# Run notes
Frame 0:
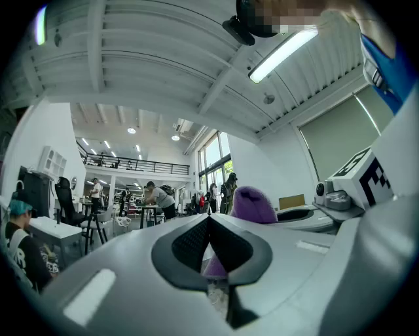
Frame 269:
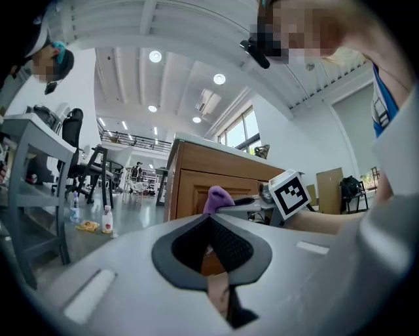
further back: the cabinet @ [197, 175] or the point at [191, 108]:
The point at [191, 108]
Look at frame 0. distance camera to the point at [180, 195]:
7.16 m
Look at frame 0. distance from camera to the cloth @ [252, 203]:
0.11 m
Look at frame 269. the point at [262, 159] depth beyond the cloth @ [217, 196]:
0.18 m
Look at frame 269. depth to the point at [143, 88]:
3.60 m
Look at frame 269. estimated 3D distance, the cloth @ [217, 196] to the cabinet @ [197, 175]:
0.07 m
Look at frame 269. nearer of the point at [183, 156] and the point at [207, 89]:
The point at [183, 156]
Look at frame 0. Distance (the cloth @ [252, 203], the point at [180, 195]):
7.71 m
